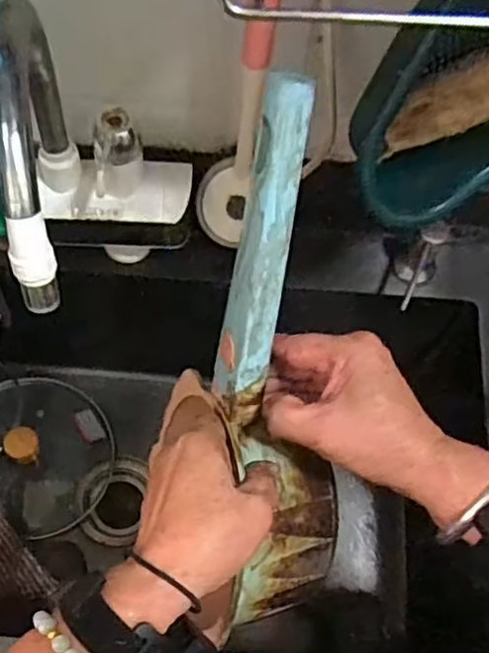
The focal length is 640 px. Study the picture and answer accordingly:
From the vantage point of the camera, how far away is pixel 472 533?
13.01 inches

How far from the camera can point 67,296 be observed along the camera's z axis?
2.700 ft

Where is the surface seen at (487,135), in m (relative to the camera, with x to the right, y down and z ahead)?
(0.175, -0.130, 0.546)

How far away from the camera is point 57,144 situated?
0.566 metres

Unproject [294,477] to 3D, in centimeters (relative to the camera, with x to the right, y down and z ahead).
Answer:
(3.0, 9.2, 38.3)

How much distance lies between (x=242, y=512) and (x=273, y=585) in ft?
0.296

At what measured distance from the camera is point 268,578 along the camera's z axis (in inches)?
14.44

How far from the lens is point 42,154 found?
22.72 inches

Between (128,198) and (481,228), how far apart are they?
1.181 feet

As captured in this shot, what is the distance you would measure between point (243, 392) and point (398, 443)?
0.089 m

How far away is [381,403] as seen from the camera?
340 millimetres

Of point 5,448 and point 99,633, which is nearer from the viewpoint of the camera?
point 99,633

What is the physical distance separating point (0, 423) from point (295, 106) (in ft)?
1.903

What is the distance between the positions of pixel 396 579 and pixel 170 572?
0.470 meters

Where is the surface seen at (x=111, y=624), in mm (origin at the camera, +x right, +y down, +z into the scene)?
(-61, 137, 270)

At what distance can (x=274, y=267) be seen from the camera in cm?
34.4

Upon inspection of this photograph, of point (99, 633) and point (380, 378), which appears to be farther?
point (380, 378)

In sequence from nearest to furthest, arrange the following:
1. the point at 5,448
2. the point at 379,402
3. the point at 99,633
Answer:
the point at 99,633 < the point at 379,402 < the point at 5,448

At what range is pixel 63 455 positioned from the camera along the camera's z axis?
787 millimetres

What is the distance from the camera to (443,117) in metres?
0.511

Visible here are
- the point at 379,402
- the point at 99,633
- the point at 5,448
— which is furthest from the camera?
the point at 5,448

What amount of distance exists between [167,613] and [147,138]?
46.2cm
